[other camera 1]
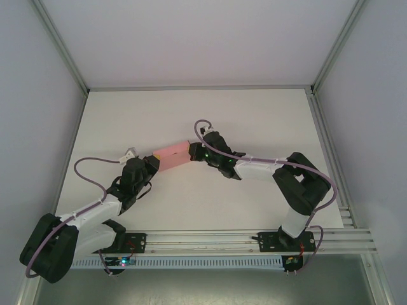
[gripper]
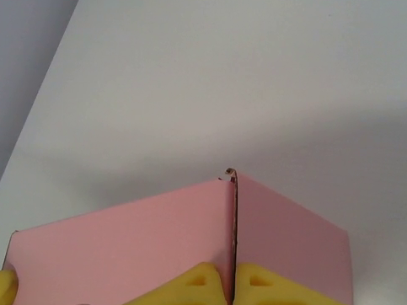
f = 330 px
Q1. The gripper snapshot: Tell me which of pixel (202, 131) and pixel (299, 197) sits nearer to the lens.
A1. pixel (299, 197)

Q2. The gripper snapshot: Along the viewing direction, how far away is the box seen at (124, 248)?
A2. 12.2cm

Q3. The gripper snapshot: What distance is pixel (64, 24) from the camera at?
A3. 61.9cm

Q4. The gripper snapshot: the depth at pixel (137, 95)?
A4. 34.5cm

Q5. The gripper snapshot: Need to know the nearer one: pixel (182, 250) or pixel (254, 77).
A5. pixel (182, 250)

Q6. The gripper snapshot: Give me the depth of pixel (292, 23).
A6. 24.0cm

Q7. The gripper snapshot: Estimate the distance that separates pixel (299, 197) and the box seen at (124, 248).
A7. 10.7cm

